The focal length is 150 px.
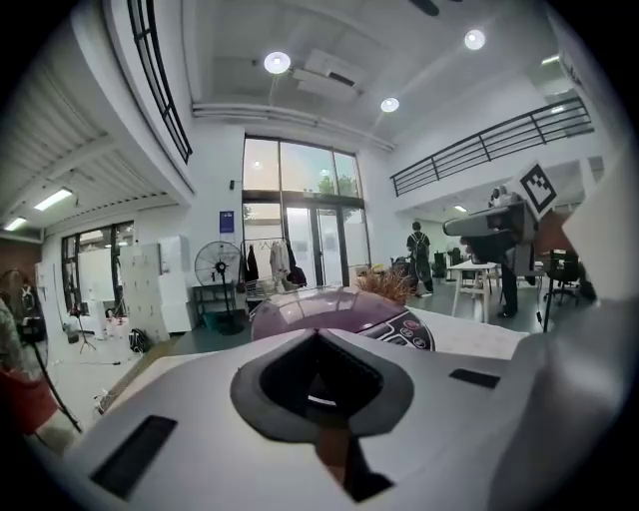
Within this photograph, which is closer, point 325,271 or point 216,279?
point 216,279

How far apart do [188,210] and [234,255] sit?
4.470 ft

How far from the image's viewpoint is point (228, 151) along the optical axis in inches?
110.62

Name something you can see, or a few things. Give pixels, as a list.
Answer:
- purple dome (320, 305)

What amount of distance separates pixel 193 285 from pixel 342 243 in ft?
11.991

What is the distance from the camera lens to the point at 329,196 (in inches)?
157.47

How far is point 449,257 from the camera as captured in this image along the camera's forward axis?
4542mm

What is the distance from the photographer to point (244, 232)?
311.1 centimetres

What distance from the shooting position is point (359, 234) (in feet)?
14.587

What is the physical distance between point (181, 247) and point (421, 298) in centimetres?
488.8

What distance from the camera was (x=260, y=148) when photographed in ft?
10.983

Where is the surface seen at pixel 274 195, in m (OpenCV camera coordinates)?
(-0.987, -1.461, 3.420)

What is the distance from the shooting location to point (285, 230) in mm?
3515

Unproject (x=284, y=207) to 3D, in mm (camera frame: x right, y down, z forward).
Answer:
(-754, -1183, 3526)

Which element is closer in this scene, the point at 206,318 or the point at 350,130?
the point at 206,318

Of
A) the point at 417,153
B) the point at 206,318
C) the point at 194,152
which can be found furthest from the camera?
the point at 417,153

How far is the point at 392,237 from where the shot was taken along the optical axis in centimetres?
452.7

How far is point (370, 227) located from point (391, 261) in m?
1.204
